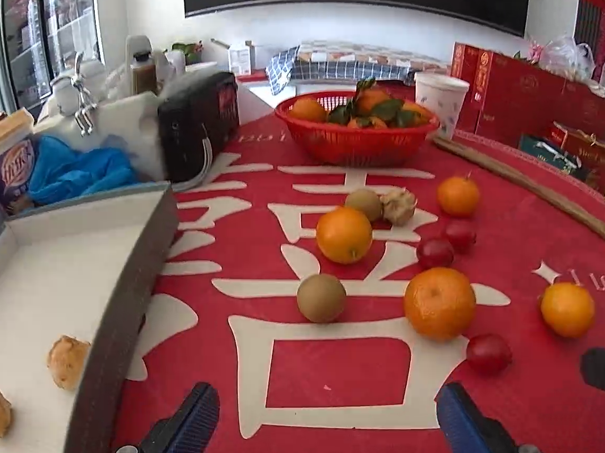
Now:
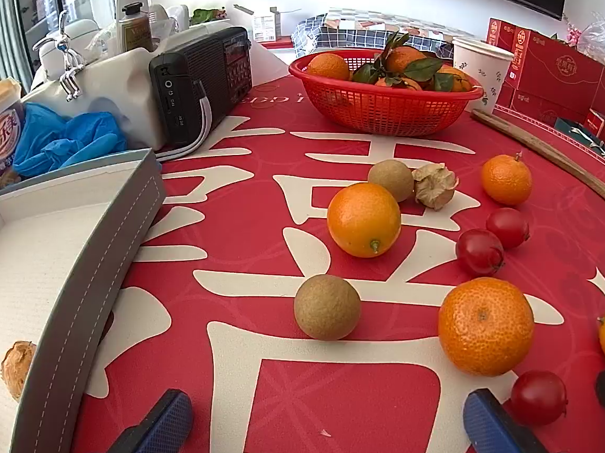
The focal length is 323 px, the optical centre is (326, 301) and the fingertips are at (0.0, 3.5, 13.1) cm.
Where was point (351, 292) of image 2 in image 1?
[338, 287]
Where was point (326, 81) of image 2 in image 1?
[307, 124]
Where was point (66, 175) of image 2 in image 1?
[86, 202]
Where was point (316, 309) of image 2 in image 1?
[313, 300]
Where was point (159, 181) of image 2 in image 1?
[175, 209]
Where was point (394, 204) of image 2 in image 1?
[367, 222]
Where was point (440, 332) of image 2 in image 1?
[406, 310]
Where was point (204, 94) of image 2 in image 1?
[206, 135]
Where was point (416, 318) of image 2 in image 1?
[389, 305]
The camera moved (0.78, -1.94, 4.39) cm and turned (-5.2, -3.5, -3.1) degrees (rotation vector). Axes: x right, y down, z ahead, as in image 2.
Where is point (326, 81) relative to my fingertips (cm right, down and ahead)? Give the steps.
In image 1: (307, 124)
Lens distortion: too large to triangulate
Depth ≈ 19.0 cm
Right of the camera ≈ 0.0 cm
Down from the camera ≈ -15.6 cm
Offset = (right, down, depth) - fingertips = (0.0, -15.6, 19.0) - (0.0, 3.5, 13.1) = (0.0, -19.1, 5.9) cm
Is that point where the fingertips would close? no
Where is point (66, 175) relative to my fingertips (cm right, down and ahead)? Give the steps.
In image 1: (86, 202)
Lens distortion: too large to triangulate
Depth ≈ 16.1 cm
Right of the camera ≈ -18.5 cm
Down from the camera ≈ -9.0 cm
Offset = (right, down, depth) - fingertips = (-18.5, -9.0, 16.1) - (0.0, 3.5, 13.1) = (-18.5, -12.5, 3.0) cm
Is that point where the fingertips would close? no
